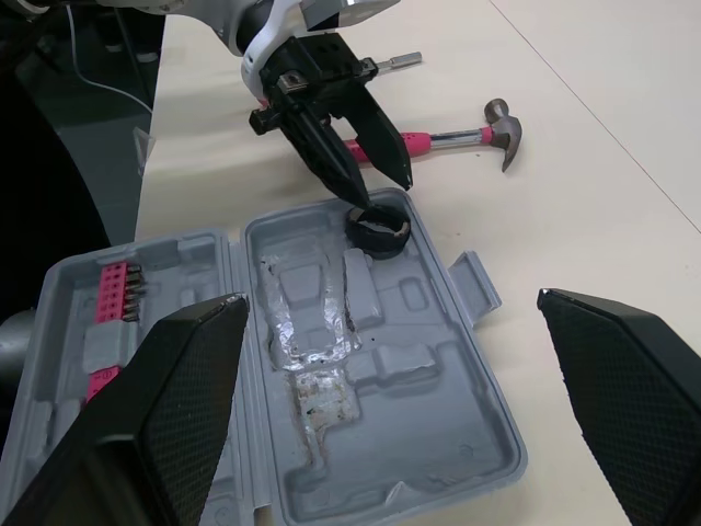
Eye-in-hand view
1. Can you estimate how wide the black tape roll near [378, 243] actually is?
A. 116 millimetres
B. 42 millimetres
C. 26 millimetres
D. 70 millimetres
B
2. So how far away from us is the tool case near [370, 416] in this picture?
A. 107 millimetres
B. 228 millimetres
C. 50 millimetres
B
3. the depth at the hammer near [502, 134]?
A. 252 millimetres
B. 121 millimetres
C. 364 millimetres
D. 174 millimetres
C
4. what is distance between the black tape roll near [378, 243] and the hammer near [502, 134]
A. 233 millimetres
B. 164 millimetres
B
